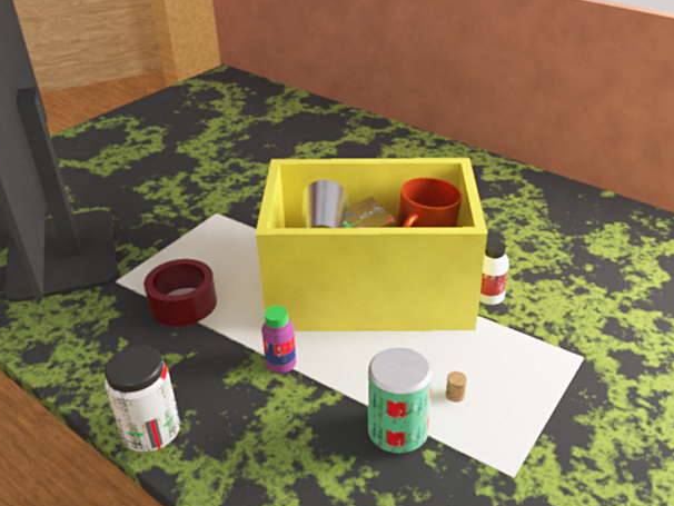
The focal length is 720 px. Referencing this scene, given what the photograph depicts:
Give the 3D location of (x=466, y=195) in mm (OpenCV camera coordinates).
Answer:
(185, -82, 1028)

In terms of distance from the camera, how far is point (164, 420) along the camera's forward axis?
0.860 metres

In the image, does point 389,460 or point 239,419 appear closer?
point 389,460

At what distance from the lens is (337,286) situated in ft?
3.252

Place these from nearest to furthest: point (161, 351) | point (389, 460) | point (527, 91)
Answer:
point (389, 460) → point (161, 351) → point (527, 91)

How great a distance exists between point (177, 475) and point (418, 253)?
0.407 meters

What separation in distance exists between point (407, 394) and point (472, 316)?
0.254 meters

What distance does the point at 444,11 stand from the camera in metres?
1.383

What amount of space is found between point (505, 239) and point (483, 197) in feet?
0.449

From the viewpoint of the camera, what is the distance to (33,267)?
913 mm

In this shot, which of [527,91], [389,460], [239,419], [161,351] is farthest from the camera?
[527,91]

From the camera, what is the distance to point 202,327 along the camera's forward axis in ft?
3.476

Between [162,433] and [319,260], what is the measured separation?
293 millimetres

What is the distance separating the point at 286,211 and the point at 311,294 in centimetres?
19.4

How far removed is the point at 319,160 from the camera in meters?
1.099

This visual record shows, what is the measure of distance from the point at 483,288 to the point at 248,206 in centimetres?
47.5

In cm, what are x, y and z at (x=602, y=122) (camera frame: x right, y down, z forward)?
(47.2, -23.2, 127.8)

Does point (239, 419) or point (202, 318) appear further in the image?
point (202, 318)

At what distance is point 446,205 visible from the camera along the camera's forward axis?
3.563 feet

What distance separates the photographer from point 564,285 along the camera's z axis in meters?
1.113

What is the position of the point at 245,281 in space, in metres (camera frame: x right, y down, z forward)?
(-0.144, 0.045, 1.140)

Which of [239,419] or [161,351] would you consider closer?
[239,419]

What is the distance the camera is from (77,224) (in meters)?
1.273
